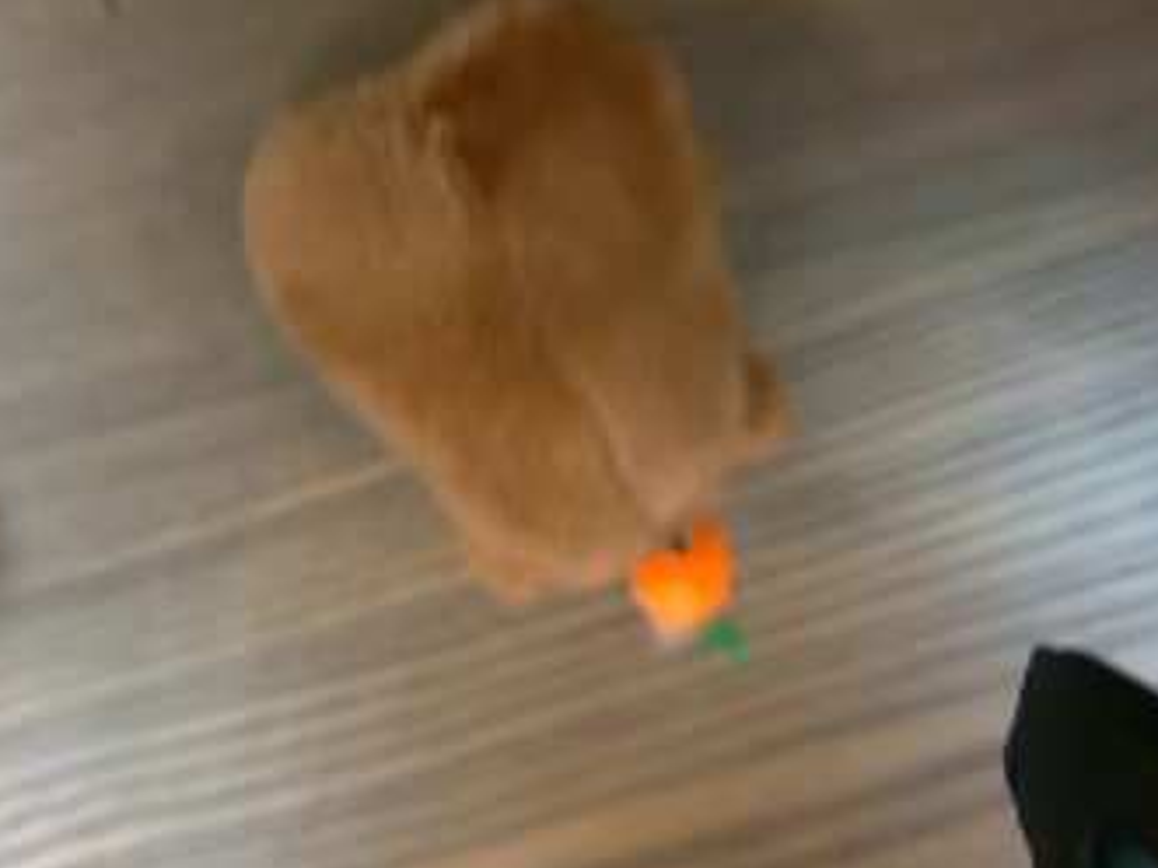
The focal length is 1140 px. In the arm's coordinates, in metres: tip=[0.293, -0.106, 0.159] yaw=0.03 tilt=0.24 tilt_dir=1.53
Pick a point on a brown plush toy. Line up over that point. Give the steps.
Brown plush toy: at (481, 208)
Spot straight below the gripper: (452, 384)
Error right in the image ≈ 0.005 m
Error up in the image ≈ 0.029 m
Image right, in the arm's axes = (cos(yaw), sin(yaw)) = (cos(0.03), sin(0.03)) = (1.000, 0.030)
Image up, in the arm's axes = (-sin(yaw), cos(yaw)) = (-0.030, 1.000)
Move = error right * image right + error up * image up = 0.005 * (1.000, 0.030) + 0.029 * (-0.030, 1.000) = (0.004, 0.029) m
Target = tip + move = (0.293, -0.106) + (0.004, 0.029) = (0.297, -0.077) m
Length of the move = sqrt(0.004^2 + 0.029^2) = 0.029 m
Lined up to begin with (within 0.02 m)? 0.029 >= 0.02, so no
